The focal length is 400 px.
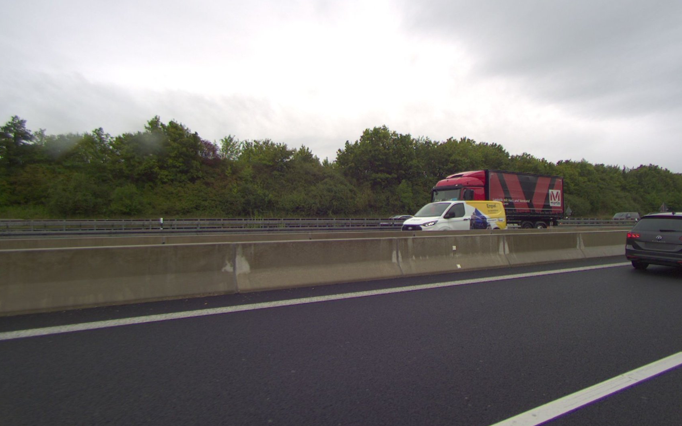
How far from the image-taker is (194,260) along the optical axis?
6.41 m

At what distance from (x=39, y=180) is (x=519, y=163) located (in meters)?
74.5

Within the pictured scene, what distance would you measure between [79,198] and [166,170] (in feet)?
30.7

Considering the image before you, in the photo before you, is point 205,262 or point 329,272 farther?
point 329,272

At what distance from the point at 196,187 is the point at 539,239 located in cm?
4255

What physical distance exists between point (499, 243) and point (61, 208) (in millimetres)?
45146

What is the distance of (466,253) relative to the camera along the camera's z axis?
9.62 m

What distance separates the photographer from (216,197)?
46.9m

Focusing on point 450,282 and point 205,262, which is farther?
point 450,282

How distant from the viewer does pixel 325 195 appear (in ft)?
167

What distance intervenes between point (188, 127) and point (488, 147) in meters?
51.9

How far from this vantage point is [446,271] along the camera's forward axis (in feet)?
29.3

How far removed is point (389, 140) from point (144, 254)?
5721 centimetres

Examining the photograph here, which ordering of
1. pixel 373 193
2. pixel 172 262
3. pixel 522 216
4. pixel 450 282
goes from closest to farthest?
pixel 172 262 < pixel 450 282 < pixel 522 216 < pixel 373 193

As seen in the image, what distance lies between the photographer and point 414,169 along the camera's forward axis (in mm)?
59678

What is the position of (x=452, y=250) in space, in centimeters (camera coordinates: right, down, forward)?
(265, 86, 942)

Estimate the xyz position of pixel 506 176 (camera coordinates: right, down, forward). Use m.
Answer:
(9.78, -2.07, 23.34)

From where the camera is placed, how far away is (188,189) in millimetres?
46286

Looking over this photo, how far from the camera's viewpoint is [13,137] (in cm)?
4245

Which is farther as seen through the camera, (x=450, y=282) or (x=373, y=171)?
(x=373, y=171)

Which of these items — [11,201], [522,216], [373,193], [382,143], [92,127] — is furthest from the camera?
[382,143]

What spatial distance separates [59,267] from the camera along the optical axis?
18.1 feet

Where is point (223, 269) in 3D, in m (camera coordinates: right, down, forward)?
(-1.99, 0.91, 6.69)
